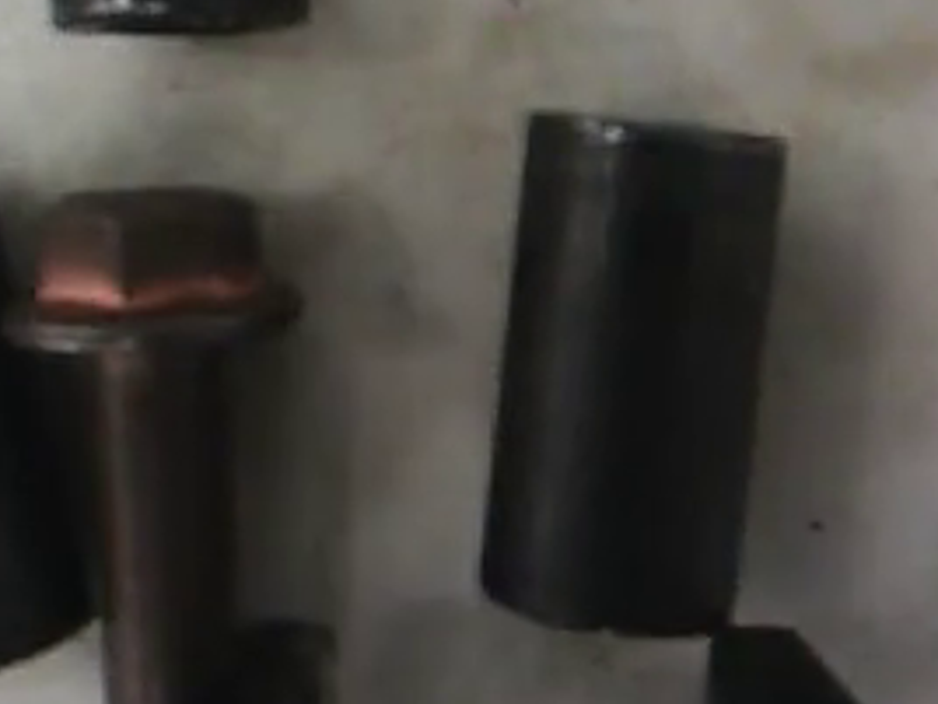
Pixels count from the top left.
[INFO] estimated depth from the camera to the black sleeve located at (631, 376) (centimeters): 11.2
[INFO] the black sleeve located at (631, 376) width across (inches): 0.7
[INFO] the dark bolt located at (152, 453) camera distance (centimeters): 12.2
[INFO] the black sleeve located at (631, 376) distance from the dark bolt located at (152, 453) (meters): 0.035
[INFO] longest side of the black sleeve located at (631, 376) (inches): 1.3
